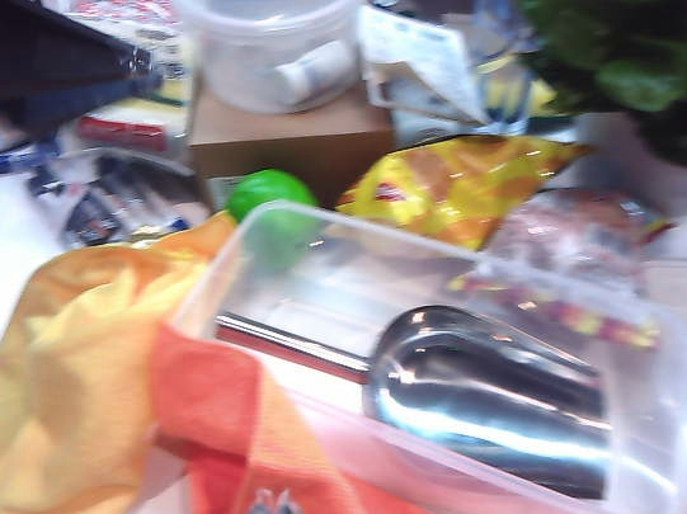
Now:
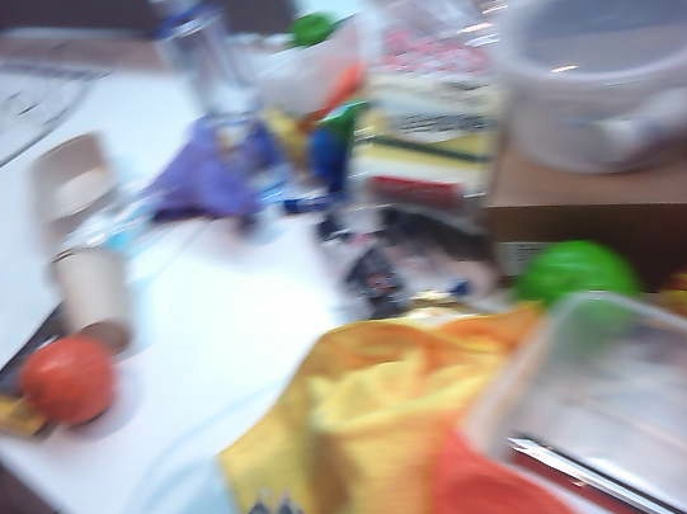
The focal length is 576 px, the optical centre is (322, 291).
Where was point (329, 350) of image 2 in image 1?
[44, 286]
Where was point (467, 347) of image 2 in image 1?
[172, 255]
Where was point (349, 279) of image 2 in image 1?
[68, 228]
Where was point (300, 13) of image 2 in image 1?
out of view
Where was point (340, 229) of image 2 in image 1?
[55, 181]
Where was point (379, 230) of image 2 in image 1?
[94, 180]
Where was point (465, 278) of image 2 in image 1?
[180, 216]
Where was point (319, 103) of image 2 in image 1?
hidden
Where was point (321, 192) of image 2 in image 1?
[31, 148]
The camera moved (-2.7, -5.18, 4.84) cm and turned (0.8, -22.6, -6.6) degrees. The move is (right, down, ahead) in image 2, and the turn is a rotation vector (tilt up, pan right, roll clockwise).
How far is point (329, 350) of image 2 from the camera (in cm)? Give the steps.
Match in image 1: (44, 286)
Lens distortion: small
With the camera's turn undone = (44, 286) rotated by (-0.8, 22.6, 6.6) degrees = (291, 278)
Parallax in y = 278 − 350 = -72 px
Pixels from centre = 278 − 291 = -13 px
Depth = (focal length × move down − pixels from centre × move ahead) ÷ parallax = (576 × (-5.18) − (-13) × 4.84) ÷ (-72) = (-2983.68 − (-62.92)) ÷ (-72) = -2920.76 ÷ (-72) = 40.6 cm
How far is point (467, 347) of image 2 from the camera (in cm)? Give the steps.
Match in image 1: (172, 255)
Lens distortion: small
With the camera's turn undone = (172, 255) rotated by (-0.8, 22.6, 6.6) degrees = (407, 260)
Parallax in y = 260 − 347 = -87 px
Pixels from centre = 260 − 291 = -31 px
Depth = (focal length × move down − pixels from centre × move ahead) ÷ parallax = (576 × (-5.18) − (-31) × 4.84) ÷ (-87) = (-2983.68 − (-150.04)) ÷ (-87) = -2833.64 ÷ (-87) = 32.6 cm
